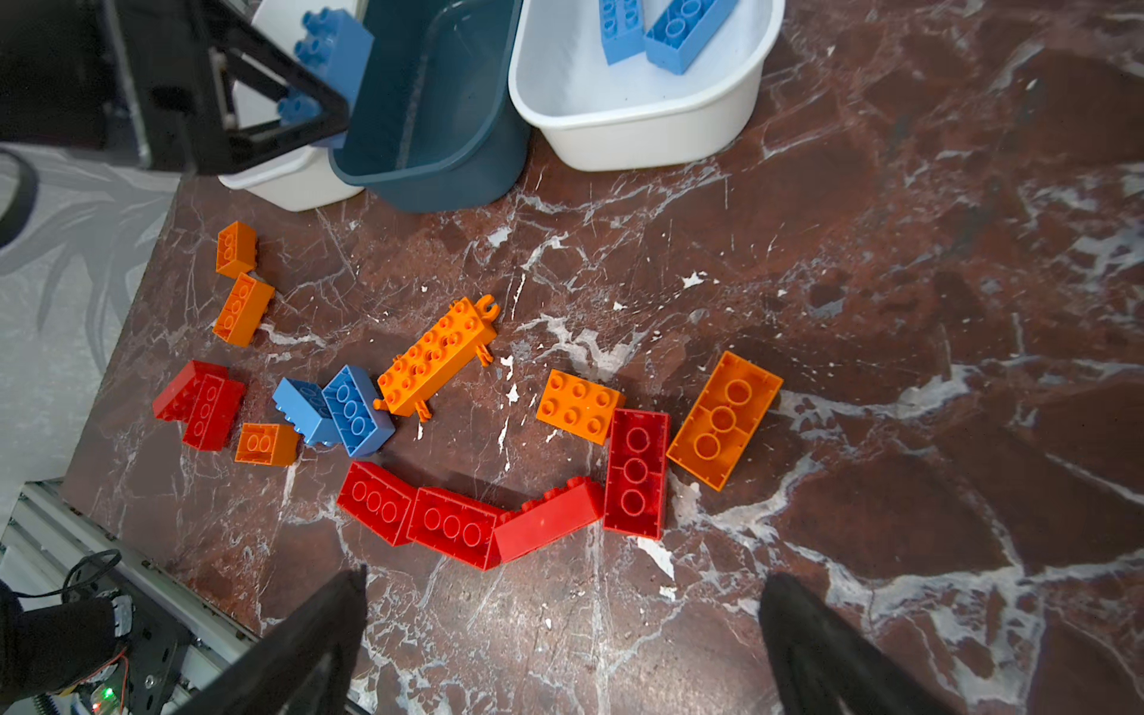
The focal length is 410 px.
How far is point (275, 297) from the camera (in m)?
0.421
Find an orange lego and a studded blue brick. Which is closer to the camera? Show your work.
Orange lego: pixel (740, 391), depth ≈ 22.0 cm
Studded blue brick: pixel (300, 400), depth ≈ 32.7 cm
Compare the depths: 22.0 < 32.7
Closer to the camera: orange lego
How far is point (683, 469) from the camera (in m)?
0.238
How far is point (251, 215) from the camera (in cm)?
47.3
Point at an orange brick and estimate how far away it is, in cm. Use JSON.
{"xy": [248, 301], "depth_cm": 40.1}
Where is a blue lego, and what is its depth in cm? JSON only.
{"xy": [363, 423], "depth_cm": 30.9}
